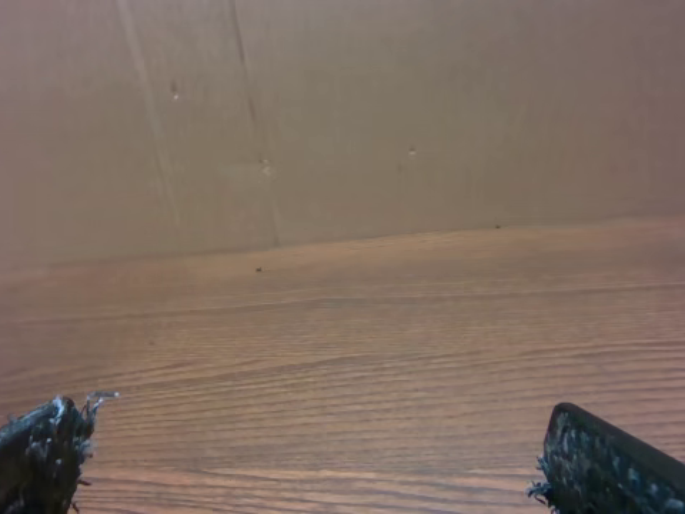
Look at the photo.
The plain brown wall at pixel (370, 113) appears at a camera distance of 57.4 cm.
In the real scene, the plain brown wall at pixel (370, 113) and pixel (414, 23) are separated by 11.1 cm, point to point.
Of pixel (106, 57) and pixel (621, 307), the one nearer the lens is pixel (621, 307).
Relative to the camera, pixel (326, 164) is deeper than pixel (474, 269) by 8.2 cm.
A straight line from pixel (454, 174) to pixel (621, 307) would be 25.3 cm long.
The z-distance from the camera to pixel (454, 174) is 59.6 cm.
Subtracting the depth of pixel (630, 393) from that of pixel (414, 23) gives 19.3 cm.
